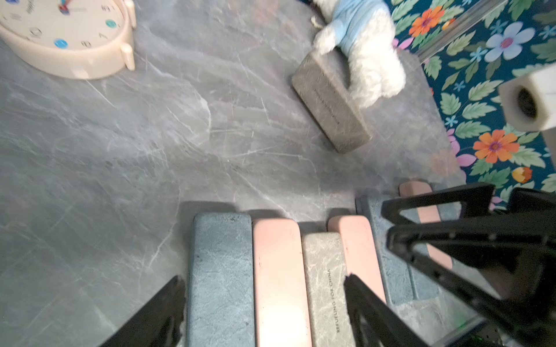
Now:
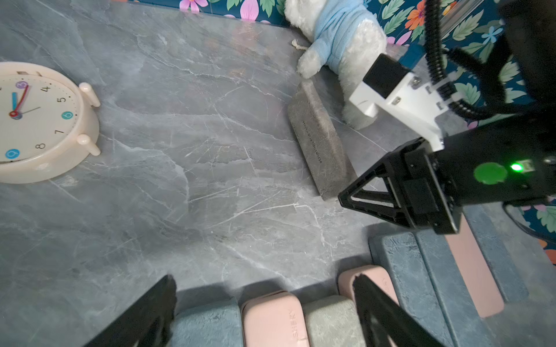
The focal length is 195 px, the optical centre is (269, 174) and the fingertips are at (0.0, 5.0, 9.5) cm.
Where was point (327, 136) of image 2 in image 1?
[345, 101]
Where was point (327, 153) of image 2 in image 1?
[346, 115]
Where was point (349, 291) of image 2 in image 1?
[337, 227]
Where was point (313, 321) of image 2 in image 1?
[308, 241]
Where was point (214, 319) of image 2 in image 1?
[230, 220]
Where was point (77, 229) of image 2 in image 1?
[111, 129]
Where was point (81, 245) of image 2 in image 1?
[114, 143]
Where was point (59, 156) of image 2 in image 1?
[103, 57]
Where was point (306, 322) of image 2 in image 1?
[302, 241]
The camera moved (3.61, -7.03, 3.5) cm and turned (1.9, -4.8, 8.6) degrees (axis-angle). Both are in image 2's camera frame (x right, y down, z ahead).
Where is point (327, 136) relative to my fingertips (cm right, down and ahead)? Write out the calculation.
In image 1: (345, 101)
Lens distortion: small, but non-square pixels can throw off triangulation
Depth by eye ≈ 26.1 cm
Right of the camera ≈ 7.8 cm
Down from the camera ≈ -4.8 cm
Offset = (right, down, depth) - fingertips = (7.8, -4.8, 26.1) - (0.0, 5.0, 9.5) = (7.8, -9.8, 16.6) cm
If I closed now, would that point be between the fingertips? no
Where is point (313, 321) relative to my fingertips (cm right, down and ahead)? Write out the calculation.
In image 1: (308, 241)
Lens distortion: small
Corrected for the turn = (308, 241) rotated by (-1.9, 4.8, -8.6) degrees = (336, 242)
Shift in y = 242 - 321 = -79 px
Pixels from centre = 242 - 174 = 68 px
Depth = (focal length * move down - pixels from centre * move ahead) / shift = (195 * (-7.03) - 68 * 3.5) / (-79) = (-1370.85 - 238) / (-79) = -1608.85 / (-79) = 20.4 cm
Right of the camera ≈ 4.6 cm
Down from the camera ≈ 14.5 cm
Offset = (right, down, depth) - fingertips = (4.6, 14.5, 20.4) - (0.0, 5.0, 9.5) = (4.6, 9.5, 10.9) cm
If I closed now, would that point be between the fingertips? no
